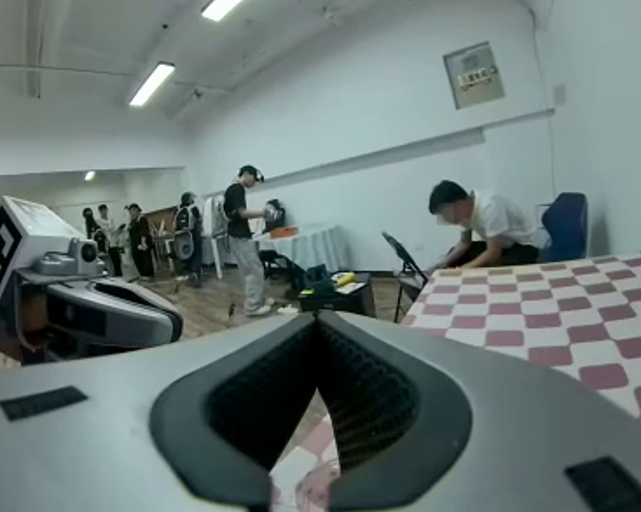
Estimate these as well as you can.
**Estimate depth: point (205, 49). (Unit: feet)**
8.4

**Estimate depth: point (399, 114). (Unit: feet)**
7.7

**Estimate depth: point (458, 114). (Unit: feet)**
6.7

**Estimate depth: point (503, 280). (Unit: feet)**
2.5

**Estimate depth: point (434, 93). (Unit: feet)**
6.9

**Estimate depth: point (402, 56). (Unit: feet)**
6.9

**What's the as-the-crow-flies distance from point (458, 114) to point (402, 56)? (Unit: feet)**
2.8

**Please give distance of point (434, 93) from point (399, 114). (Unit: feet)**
1.4

